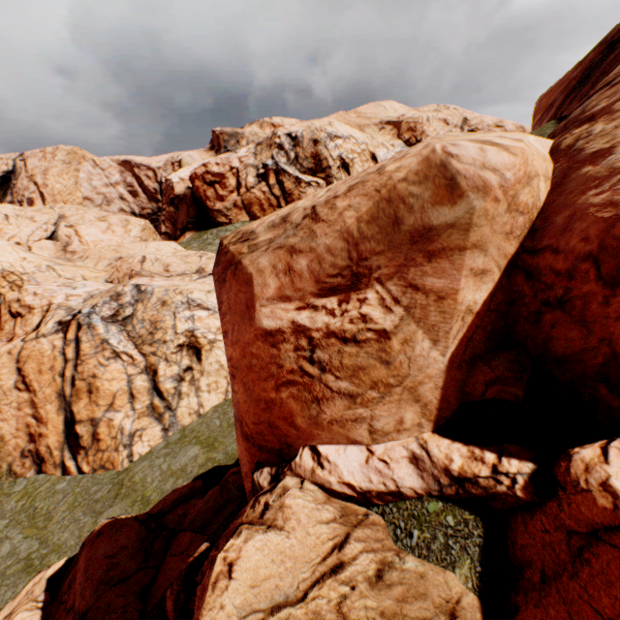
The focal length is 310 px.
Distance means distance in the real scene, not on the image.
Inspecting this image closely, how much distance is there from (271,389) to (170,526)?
33.0 feet

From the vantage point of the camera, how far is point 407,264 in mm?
2814

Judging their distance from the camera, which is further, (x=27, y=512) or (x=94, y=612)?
(x=27, y=512)

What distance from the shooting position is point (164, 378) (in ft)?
51.7

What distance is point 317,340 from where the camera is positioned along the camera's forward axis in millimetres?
2914

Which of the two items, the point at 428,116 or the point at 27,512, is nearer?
the point at 27,512

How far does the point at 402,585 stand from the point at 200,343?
53.5 feet

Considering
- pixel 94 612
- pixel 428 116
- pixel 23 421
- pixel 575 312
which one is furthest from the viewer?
pixel 428 116

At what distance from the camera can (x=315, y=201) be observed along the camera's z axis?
11.1 feet

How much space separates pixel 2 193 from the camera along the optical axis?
7631 centimetres

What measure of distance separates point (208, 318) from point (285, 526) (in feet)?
53.2

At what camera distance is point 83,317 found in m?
16.3

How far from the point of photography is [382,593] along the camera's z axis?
7.19 ft

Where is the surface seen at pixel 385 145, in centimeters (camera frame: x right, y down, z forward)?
(1524, -3334, 6294)

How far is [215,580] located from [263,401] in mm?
1375

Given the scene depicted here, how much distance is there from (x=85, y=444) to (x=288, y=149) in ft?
172

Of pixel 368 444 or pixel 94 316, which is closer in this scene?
pixel 368 444

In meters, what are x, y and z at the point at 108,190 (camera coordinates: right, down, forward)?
(-47.85, -28.34, 73.44)

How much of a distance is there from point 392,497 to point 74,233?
180 ft

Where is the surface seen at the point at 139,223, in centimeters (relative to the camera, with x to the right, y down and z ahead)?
(-2595, -1323, 4731)

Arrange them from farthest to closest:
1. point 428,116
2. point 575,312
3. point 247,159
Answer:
point 428,116 → point 247,159 → point 575,312

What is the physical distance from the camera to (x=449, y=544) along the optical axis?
7.57 ft

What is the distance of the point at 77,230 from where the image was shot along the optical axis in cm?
4406
